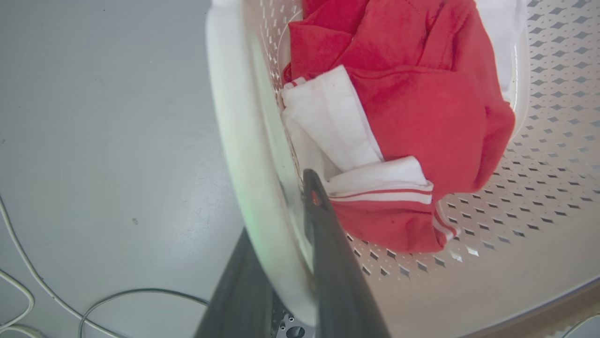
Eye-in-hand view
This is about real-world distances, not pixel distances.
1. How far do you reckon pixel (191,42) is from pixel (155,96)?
approx 10.6 centimetres
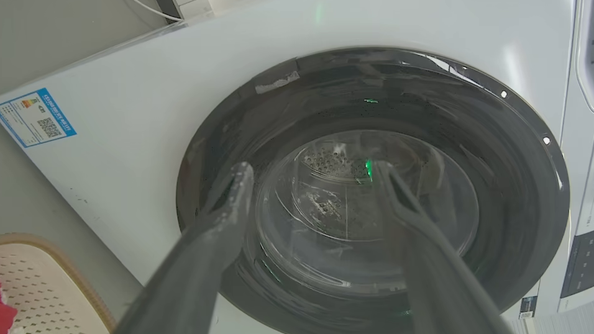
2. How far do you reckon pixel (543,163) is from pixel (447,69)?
approx 16.1 centimetres
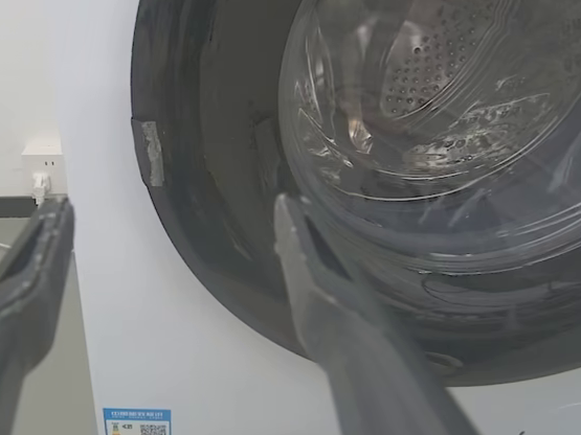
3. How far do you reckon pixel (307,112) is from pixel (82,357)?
approx 58.5 centimetres
